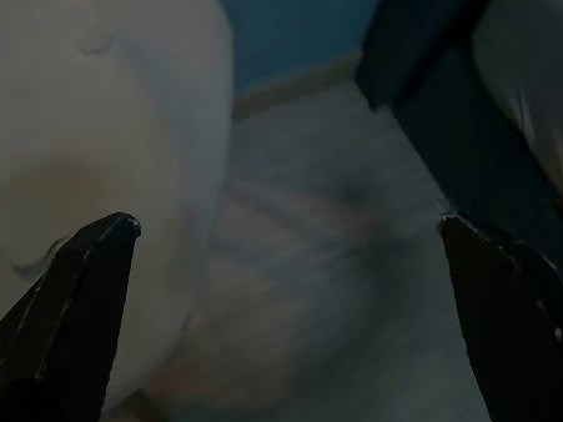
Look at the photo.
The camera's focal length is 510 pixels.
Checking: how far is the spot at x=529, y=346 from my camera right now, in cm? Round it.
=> 8 centimeters
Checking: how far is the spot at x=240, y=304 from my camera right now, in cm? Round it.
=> 77 centimeters
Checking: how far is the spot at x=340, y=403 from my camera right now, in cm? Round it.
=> 77 centimeters
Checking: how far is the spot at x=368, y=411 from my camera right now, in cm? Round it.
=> 77 centimeters
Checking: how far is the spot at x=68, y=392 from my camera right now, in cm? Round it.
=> 7 centimeters
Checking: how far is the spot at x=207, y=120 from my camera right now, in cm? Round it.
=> 36 centimeters
